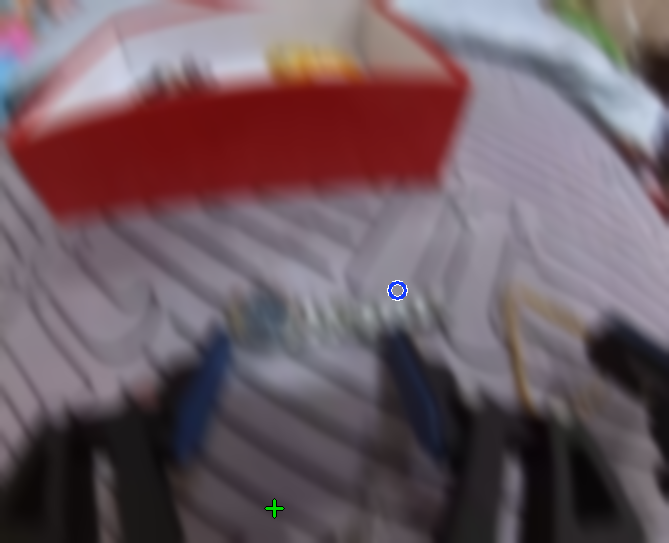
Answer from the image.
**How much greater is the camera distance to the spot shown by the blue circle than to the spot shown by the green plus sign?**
My estimate is 46 millimetres.

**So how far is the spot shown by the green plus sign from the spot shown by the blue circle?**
It's about 101 millimetres.

